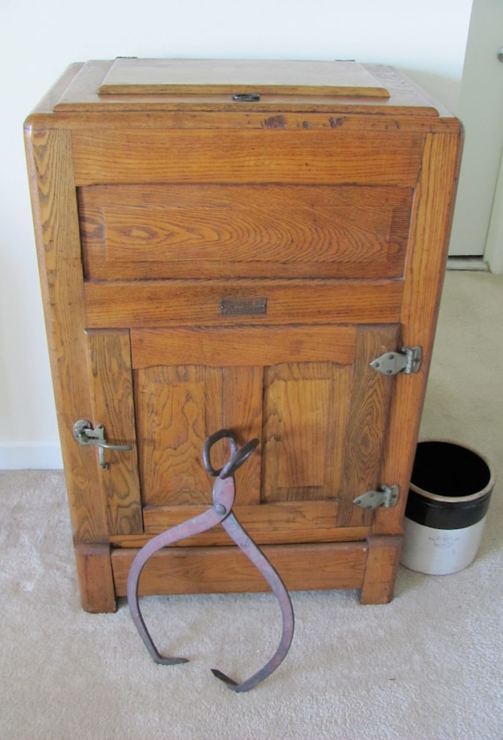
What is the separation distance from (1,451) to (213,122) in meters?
1.11

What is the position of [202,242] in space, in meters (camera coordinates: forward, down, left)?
(1.09, -0.20, 0.08)

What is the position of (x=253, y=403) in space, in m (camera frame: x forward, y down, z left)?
(1.22, 0.06, 0.00)

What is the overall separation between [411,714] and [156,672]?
46 cm

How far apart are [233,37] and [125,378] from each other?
710 mm

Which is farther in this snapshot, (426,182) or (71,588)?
(71,588)

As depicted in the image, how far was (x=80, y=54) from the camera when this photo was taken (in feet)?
4.57

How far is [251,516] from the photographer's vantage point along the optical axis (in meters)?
1.33

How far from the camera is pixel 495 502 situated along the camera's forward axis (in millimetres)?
1753

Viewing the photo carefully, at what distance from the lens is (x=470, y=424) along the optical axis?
2.06 m

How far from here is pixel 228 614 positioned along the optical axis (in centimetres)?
142

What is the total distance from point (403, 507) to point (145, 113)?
2.76ft

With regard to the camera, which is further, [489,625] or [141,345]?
[489,625]

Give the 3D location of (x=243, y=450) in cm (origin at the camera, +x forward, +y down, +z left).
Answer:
(115, 13, 1)

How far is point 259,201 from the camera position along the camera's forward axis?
3.52 feet

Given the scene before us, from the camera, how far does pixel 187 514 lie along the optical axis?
1.32 m

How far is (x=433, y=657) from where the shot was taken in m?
1.34

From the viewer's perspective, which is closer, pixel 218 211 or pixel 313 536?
pixel 218 211

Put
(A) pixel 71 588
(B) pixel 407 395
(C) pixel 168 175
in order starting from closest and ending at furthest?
1. (C) pixel 168 175
2. (B) pixel 407 395
3. (A) pixel 71 588

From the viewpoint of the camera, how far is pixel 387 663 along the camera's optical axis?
4.34ft

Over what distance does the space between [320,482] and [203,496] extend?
22cm

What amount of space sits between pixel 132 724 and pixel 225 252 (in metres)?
0.80

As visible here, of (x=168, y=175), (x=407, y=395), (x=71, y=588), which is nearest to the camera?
(x=168, y=175)
